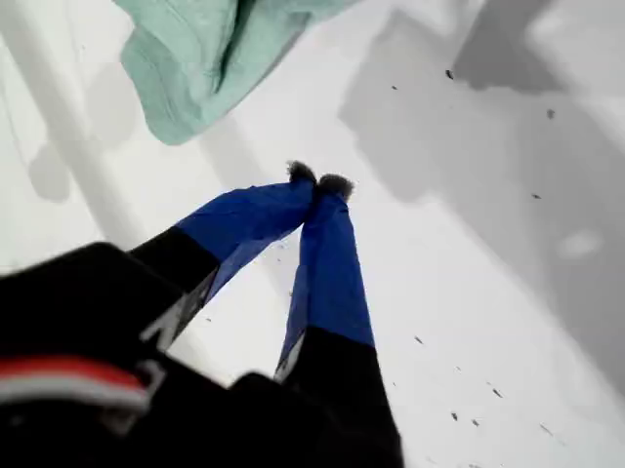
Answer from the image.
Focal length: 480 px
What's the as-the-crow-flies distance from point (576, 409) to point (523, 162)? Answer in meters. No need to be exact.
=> approx 0.11 meters
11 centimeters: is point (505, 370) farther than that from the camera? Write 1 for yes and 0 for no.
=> 1
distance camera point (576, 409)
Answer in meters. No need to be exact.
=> About 0.21 meters.
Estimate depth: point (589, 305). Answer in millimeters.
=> It's 188 millimeters away.
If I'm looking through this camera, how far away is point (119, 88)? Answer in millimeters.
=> 332 millimeters, roughly.
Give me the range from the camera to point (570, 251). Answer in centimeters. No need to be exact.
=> Depth: 18 centimeters.
